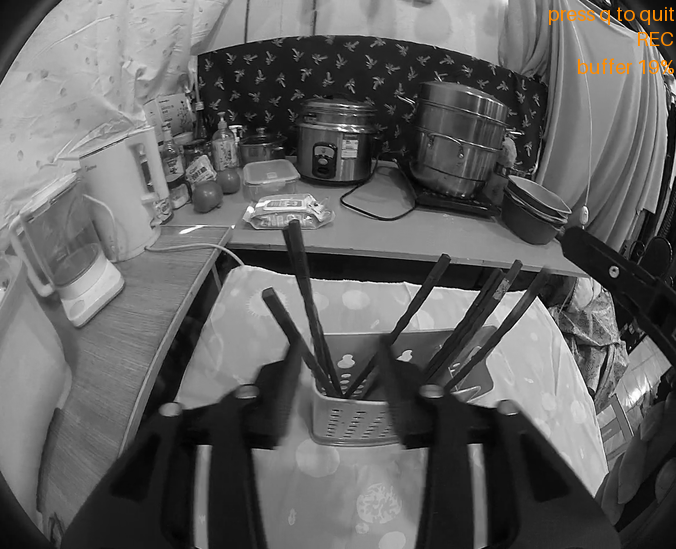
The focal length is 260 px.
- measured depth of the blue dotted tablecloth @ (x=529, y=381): 32.4 centimetres
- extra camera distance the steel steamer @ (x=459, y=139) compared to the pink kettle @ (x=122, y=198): 20.6 centimetres
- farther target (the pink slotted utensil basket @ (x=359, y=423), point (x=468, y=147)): point (x=468, y=147)
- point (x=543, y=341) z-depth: 38.9 centimetres
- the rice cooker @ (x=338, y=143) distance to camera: 66.7 centimetres
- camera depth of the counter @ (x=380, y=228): 59.6 centimetres
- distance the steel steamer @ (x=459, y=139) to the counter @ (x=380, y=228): 32.6 centimetres
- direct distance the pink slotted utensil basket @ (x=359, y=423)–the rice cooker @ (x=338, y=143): 68.1 centimetres
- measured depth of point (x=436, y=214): 68.7 centimetres
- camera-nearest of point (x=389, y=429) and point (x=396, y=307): point (x=389, y=429)
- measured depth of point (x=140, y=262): 41.2 centimetres
